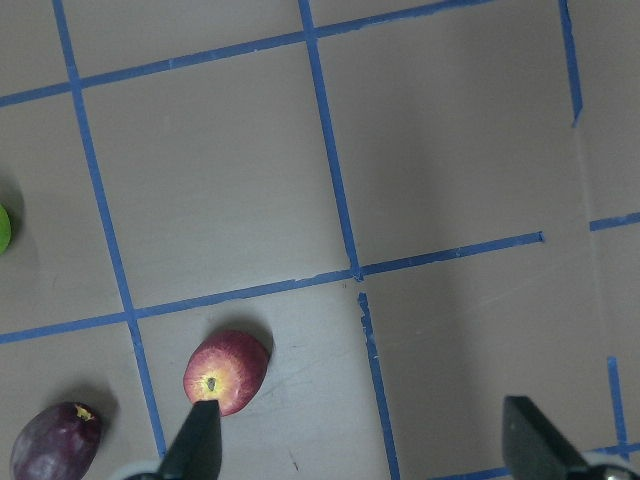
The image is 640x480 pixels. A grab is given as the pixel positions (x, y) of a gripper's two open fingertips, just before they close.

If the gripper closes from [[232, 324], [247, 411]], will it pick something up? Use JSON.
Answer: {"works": true}

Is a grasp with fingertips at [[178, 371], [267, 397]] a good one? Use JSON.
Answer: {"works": true}

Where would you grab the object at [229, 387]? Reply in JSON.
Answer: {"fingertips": [[188, 344], [268, 391]]}

